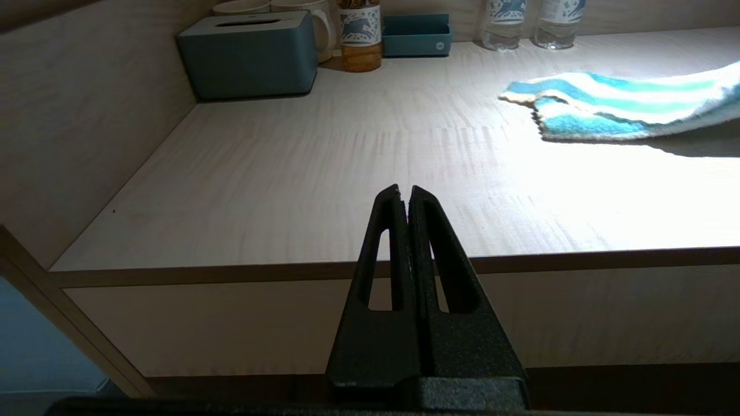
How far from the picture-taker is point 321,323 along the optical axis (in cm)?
32.6

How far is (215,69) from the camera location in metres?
0.502

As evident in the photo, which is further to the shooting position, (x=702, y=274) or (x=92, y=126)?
(x=92, y=126)

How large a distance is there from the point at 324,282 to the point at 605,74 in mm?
511

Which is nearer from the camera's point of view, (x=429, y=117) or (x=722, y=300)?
(x=722, y=300)

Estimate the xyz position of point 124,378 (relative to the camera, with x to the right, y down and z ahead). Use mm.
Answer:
(-258, 176, 390)

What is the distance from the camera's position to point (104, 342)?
0.348 metres

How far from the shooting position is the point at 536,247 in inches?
11.07

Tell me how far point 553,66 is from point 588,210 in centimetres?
35.2

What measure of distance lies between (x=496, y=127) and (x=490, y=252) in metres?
0.201

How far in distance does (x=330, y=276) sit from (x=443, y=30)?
1.718ft

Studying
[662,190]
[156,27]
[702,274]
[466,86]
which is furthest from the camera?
[466,86]

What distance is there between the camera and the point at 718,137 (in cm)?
38.7

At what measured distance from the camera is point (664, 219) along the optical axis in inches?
11.65

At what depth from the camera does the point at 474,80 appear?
53.9cm

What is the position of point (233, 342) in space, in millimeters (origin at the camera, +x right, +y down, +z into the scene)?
(-126, 121, 346)

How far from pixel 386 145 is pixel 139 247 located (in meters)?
0.252

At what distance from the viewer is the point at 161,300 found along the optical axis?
30.6 cm

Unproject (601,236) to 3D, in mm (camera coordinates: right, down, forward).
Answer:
(179, 19, 286)

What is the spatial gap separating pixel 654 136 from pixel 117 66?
22.05 inches

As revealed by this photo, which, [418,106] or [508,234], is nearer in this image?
[508,234]

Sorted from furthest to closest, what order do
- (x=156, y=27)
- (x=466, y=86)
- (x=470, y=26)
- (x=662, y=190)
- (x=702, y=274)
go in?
1. (x=470, y=26)
2. (x=466, y=86)
3. (x=156, y=27)
4. (x=662, y=190)
5. (x=702, y=274)

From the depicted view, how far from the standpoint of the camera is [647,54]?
22.89 inches
